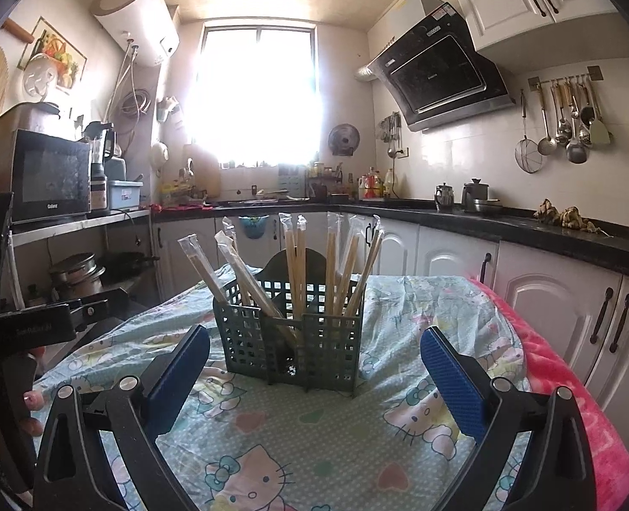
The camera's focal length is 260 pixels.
how far is point (272,49) from point (376,118) in real life
Use m. Answer: 1.25 m
how far is point (438,263) from point (197,168) in real life
Use m. Answer: 1.89 m
how far is point (387,312) from point (405,197) in real life
Use m. Answer: 1.61 m
Distance of point (197,168) from the lens in m? Answer: 1.89 m
Distance of point (405,197) from the lens in m? Answer: 1.89 m
the depth at point (272,49) in m? Answer: 1.95 m
Quick one: point (376,118) nearer the lens than point (143,351)? Answer: No
